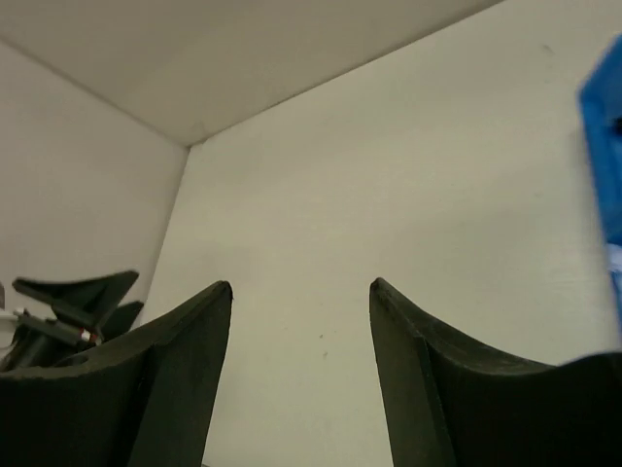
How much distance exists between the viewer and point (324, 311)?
0.55m

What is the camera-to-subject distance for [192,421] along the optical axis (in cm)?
9.9

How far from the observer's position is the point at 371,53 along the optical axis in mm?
683

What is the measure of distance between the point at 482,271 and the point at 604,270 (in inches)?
4.37

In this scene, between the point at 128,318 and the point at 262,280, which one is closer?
the point at 128,318

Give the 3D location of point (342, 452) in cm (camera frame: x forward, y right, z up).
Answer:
(45.7, 3.6, -25.9)

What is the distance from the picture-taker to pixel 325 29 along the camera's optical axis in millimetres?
654

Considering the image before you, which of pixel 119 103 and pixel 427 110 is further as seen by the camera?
pixel 119 103

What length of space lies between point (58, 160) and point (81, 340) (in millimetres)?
522

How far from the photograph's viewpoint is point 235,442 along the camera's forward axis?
1.856 ft

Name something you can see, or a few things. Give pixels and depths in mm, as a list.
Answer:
- blue bin [607, 126]: 378 mm

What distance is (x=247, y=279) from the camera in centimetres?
67.5

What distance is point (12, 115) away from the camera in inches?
28.55

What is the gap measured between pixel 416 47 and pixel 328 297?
1.381 feet

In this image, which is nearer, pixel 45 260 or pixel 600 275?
pixel 600 275

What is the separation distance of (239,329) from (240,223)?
8.22 inches

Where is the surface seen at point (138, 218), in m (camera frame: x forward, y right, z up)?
(0.894, -0.407, 0.042)

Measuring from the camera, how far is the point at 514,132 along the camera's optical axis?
1.510 feet
